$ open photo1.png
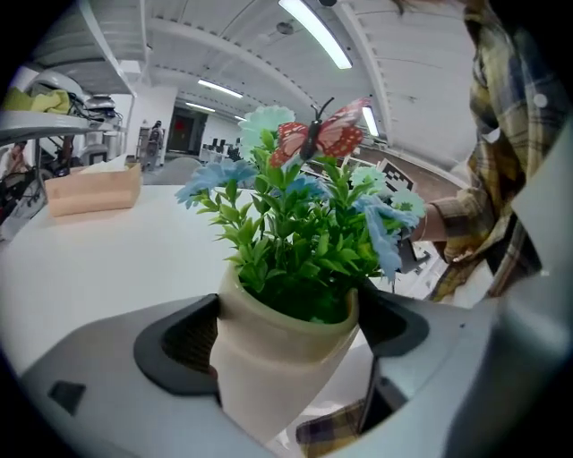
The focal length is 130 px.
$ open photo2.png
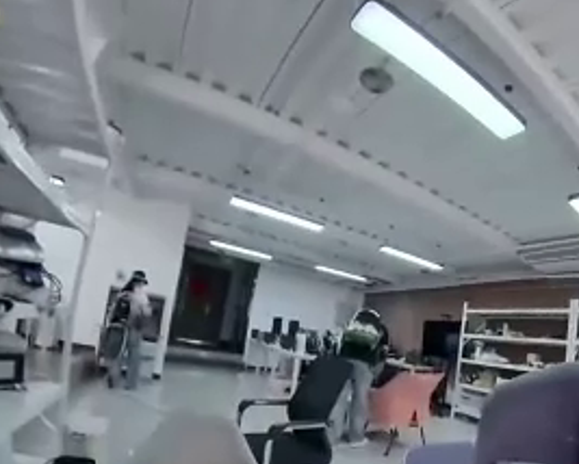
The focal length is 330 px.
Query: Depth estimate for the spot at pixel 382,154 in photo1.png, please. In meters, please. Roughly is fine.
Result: I'd estimate 3.4 m.
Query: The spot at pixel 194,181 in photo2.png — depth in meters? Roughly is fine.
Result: The spot at pixel 194,181 in photo2.png sits about 4.9 m away.
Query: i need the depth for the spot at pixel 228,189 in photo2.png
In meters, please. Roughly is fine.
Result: The camera is 5.0 m from the spot at pixel 228,189 in photo2.png.
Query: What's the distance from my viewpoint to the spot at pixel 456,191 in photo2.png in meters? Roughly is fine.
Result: The camera is 3.4 m from the spot at pixel 456,191 in photo2.png.
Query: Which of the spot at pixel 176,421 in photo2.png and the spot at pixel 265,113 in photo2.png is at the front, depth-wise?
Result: That's the spot at pixel 176,421 in photo2.png.
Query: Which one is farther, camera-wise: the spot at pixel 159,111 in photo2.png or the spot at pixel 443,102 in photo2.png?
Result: The spot at pixel 159,111 in photo2.png is deeper.
